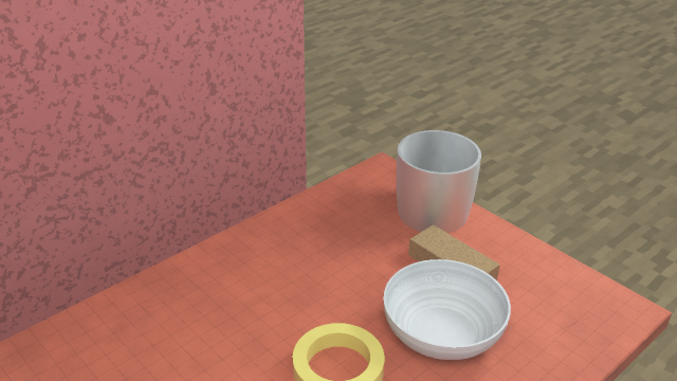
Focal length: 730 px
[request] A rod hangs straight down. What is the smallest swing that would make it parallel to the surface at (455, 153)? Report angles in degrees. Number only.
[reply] 1
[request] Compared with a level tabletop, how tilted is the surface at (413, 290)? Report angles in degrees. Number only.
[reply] 51
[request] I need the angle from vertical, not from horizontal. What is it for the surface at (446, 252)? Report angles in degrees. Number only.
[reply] 90
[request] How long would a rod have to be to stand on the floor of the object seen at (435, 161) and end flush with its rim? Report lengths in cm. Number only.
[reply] 11
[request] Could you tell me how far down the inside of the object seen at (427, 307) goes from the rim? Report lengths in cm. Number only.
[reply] 5
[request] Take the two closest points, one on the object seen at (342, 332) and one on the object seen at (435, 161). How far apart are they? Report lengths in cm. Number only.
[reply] 24
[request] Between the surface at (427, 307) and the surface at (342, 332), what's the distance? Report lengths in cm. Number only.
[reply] 13
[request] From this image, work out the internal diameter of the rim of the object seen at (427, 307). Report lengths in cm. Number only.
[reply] 15
